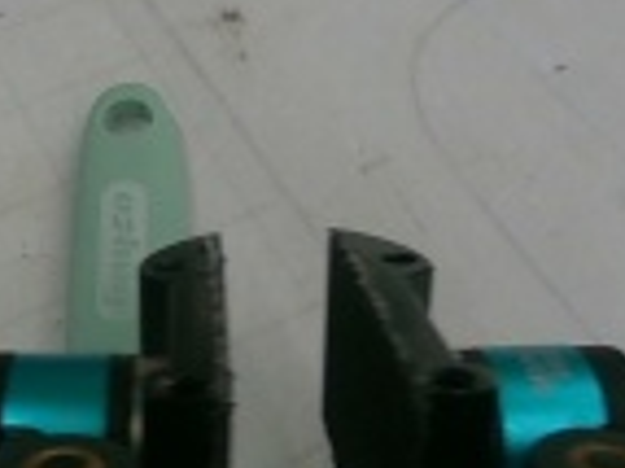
The direct distance between the mint green handle at pixel [128, 199] and the surface at [260, 207] works out to 0.021 m.
Seen from the camera, the mint green handle at pixel [128, 199] lies at a depth of 0.144 m.
Looking through the camera, the surface at [426, 10] is about 0.179 m away.
By my estimate, the surface at [137, 76] is 0.167 m from the camera.
The surface at [137, 76] lies at a distance from the surface at [6, 312] of about 0.051 m.
The z-distance from the camera to the surface at [570, 67] is 0.172 m.
In camera coordinates, the surface at [6, 312] has a depth of 0.140 m.
